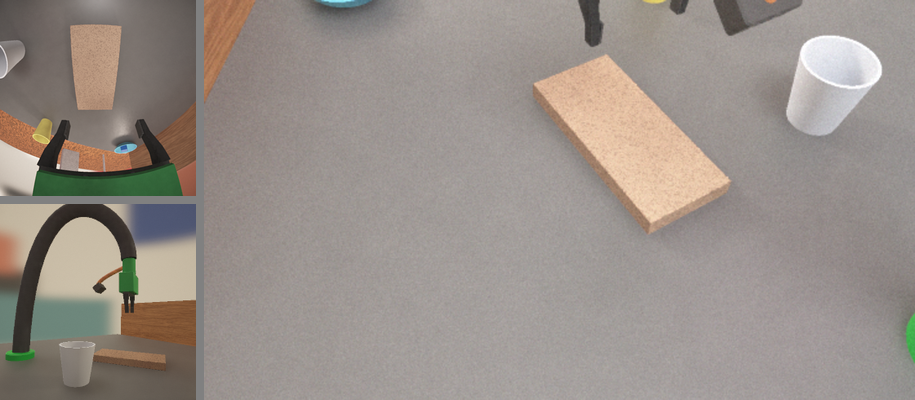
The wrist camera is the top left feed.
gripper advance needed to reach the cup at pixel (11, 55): 8.8 cm
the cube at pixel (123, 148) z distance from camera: 45.4 cm
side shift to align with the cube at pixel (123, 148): 12.7 cm right
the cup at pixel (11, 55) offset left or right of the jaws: 17.8 cm left
